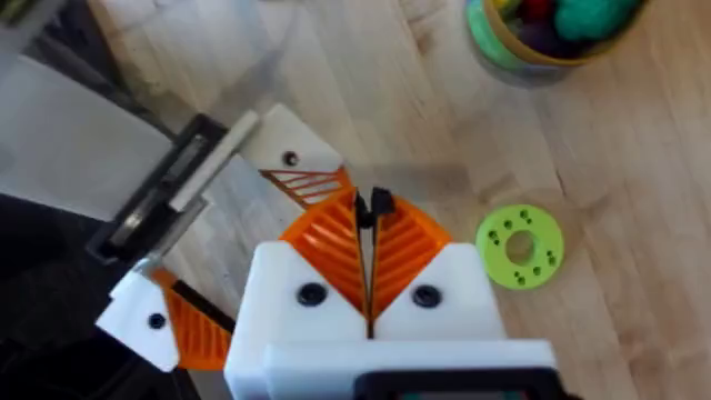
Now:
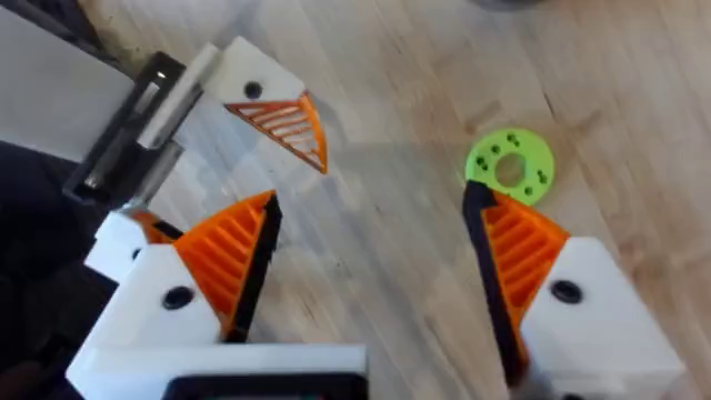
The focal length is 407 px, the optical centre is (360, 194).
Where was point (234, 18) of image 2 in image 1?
[258, 62]
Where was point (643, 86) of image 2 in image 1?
[652, 177]
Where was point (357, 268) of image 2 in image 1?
hidden
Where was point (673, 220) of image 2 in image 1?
[673, 313]
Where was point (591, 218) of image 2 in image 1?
[594, 302]
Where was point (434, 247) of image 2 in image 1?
hidden
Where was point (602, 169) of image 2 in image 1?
[608, 254]
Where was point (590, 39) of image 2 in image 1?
[605, 126]
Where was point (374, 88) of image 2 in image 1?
[391, 148]
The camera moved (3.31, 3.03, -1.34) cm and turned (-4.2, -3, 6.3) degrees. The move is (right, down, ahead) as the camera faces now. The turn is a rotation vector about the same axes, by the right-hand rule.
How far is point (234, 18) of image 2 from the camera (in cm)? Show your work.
In image 1: (258, 62)
Lens distortion: small
Corrected for the turn = (258, 62) rotated by (4.2, 3, -6.3) degrees = (262, 41)
Disparity in x = 262 − 234 = 28 px
Pixels from centre = 262 − 360 = -98 px
Depth = (focal length × move right − pixels from centre × move ahead) / disparity = (407 × 3.31 − (-98) × (-1.34)) / 28 = (1347.17 − 131.32) / 28 = 1215.85 / 28 = 43.4 cm
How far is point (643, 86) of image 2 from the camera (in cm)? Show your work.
In image 1: (652, 177)
Lens distortion: small
Corrected for the turn = (652, 177) rotated by (4.2, 3, -6.3) degrees = (683, 111)
Disparity in x = 683 − 643 = 40 px
Pixels from centre = 683 − 360 = 323 px
Depth = (focal length × move right − pixels from centre × move ahead) / disparity = (407 × 3.31 − 323 × (-1.34)) / 40 = (1347.17 − (-432.82)) / 40 = 1779.99 / 40 = 44.5 cm
